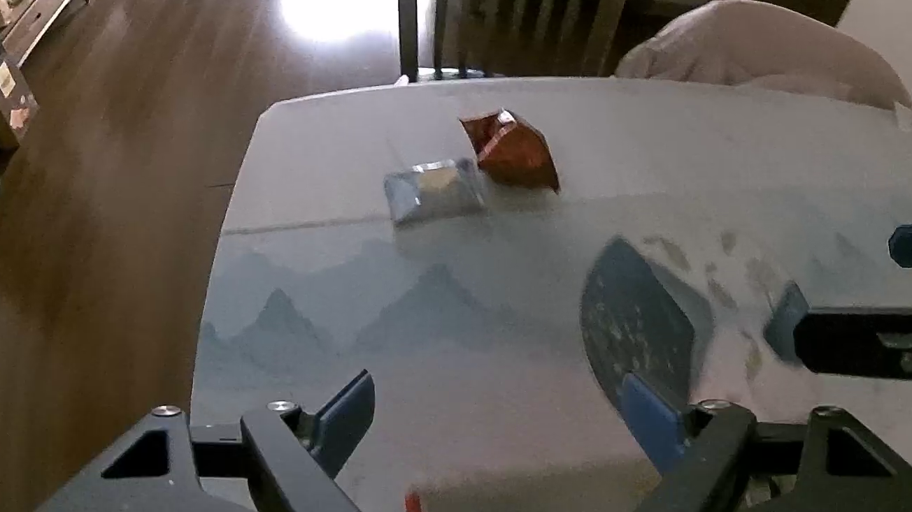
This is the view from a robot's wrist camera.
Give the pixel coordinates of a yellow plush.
Not found.
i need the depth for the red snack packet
44.5 cm.
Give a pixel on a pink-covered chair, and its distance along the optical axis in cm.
(764, 46), 76.5 cm
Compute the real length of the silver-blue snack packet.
8.7 cm.
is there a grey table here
Yes.
